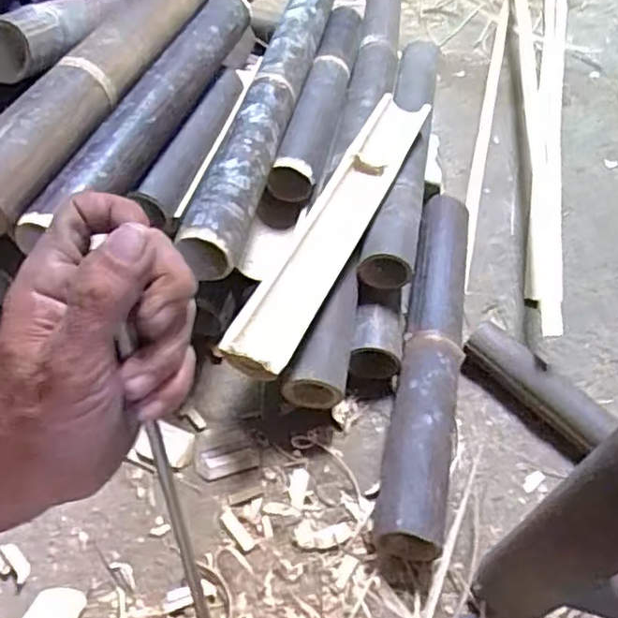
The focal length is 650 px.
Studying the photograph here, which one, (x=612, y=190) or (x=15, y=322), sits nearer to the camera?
(x=15, y=322)

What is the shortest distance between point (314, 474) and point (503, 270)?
0.410 m

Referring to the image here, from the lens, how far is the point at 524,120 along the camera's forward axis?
1119 millimetres

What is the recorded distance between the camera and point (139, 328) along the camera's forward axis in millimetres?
286

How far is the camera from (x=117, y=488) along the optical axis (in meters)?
0.651

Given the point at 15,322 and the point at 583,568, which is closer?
the point at 15,322

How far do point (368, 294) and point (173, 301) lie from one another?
0.472 m

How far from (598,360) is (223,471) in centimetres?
48.1

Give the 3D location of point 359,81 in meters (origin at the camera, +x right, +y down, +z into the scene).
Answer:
(0.073, -0.330, 0.925)

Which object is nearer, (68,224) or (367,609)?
(68,224)

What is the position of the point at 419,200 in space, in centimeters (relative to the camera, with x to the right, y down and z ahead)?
(13.5, -13.3, 78.9)

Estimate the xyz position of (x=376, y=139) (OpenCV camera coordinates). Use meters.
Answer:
(0.086, -0.214, 0.808)

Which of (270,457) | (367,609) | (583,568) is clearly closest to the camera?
(583,568)

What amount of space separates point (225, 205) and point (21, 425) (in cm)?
40.9

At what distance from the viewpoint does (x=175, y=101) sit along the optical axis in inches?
27.67

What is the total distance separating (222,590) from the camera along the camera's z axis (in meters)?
0.606

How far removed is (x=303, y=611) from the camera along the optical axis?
1.953 ft

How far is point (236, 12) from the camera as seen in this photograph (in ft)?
2.681

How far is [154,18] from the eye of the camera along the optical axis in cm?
75.7

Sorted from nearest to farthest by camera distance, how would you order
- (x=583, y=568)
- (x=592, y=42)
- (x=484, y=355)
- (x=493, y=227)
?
(x=583, y=568) → (x=484, y=355) → (x=493, y=227) → (x=592, y=42)

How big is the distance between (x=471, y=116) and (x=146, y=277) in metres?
0.979

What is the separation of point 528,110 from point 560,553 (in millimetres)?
858

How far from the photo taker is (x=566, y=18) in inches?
52.34
